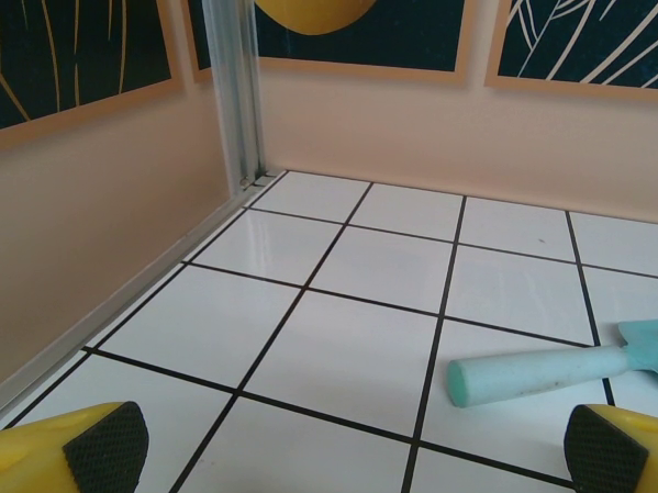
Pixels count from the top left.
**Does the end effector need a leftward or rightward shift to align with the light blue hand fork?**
Should be right.

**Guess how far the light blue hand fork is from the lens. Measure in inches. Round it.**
Estimated at 9 inches.

